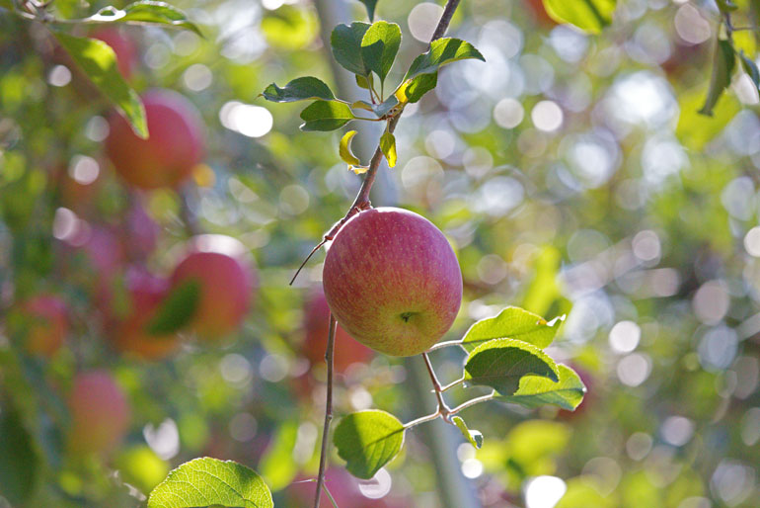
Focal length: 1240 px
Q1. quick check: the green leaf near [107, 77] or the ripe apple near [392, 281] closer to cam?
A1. The ripe apple, I think.

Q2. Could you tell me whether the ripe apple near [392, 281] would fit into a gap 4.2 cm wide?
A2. nope

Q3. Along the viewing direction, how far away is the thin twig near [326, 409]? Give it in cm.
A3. 66.6 cm.

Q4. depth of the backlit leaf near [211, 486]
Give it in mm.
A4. 650 mm, roughly.

